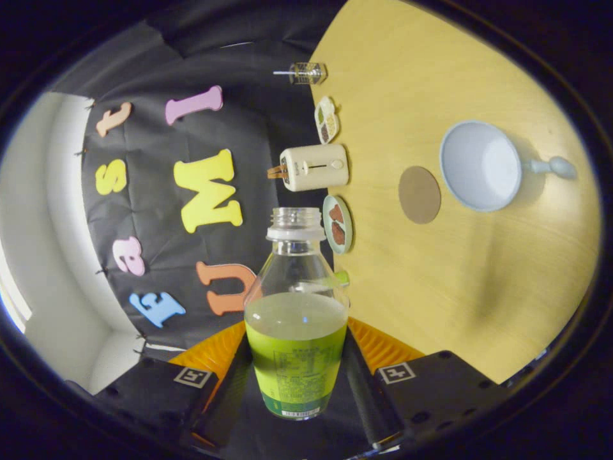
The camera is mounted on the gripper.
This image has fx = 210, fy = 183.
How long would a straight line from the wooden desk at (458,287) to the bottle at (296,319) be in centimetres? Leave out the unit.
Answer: 24.5
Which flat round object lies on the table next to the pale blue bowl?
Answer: A brown coaster
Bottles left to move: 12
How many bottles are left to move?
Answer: There are 12 bottles left to move.
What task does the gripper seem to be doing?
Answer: Holding or moving a bottle
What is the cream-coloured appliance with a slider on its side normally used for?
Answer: It is normally used for toasting slices of bread.
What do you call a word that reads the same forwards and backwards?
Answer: It is called a palindrome.
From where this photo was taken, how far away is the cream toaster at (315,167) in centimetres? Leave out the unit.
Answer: 49.4
